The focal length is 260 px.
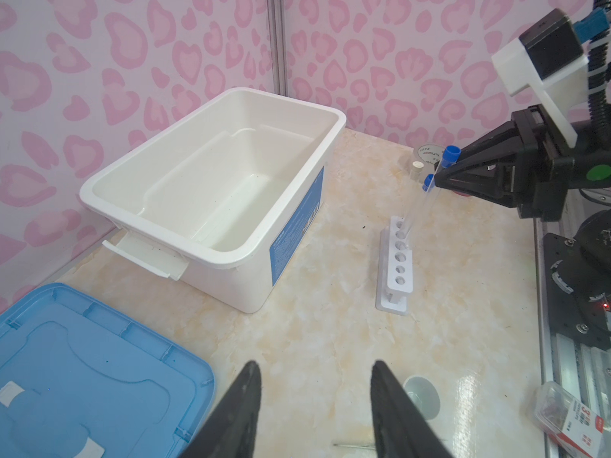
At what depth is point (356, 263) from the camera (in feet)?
1.471

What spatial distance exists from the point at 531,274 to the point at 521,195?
0.943 ft

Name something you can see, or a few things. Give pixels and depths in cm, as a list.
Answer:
- blue cap [451,153]: 26.6 cm

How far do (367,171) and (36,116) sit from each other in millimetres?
583

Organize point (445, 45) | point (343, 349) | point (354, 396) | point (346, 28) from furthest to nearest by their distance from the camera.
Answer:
point (346, 28)
point (445, 45)
point (343, 349)
point (354, 396)

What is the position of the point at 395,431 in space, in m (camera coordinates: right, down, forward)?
(0.024, 0.049, 0.066)

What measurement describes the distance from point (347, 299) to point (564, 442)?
284mm

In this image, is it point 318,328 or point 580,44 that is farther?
point 318,328

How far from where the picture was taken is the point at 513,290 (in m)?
0.414

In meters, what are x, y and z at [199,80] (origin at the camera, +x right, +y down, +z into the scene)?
(-0.234, -0.310, 0.578)

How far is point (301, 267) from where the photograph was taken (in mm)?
444

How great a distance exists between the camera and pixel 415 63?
0.613 m

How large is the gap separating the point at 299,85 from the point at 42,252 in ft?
2.352

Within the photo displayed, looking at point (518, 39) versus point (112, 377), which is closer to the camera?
point (518, 39)

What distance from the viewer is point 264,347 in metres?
0.362

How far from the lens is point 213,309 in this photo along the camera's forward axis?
39.7 cm

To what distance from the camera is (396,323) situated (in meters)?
0.381

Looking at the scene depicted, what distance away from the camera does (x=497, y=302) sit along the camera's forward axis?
0.402m
